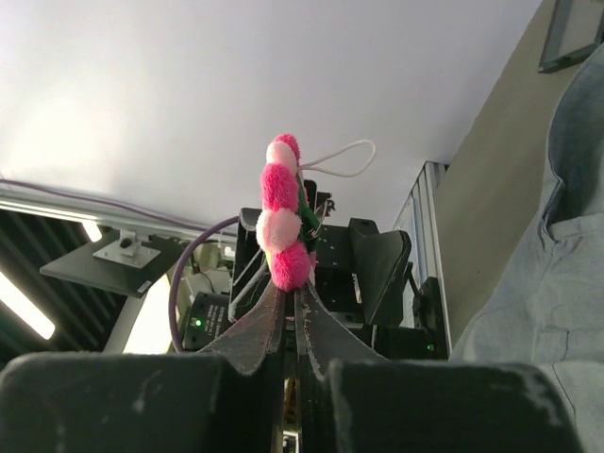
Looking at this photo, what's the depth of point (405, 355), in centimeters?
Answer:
About 42.4 cm
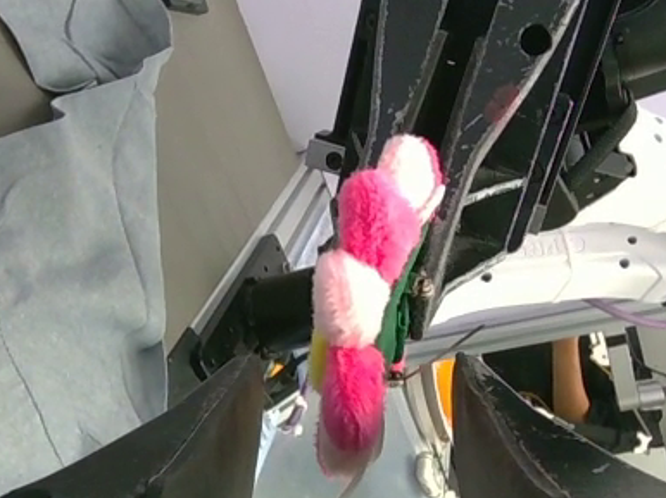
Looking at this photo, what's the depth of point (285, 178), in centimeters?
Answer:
About 73.1 cm
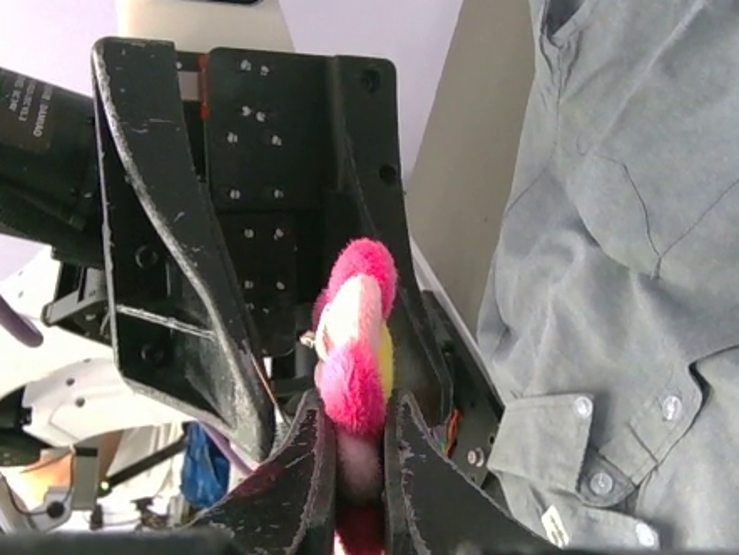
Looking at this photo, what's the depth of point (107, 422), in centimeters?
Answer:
About 48.7 cm
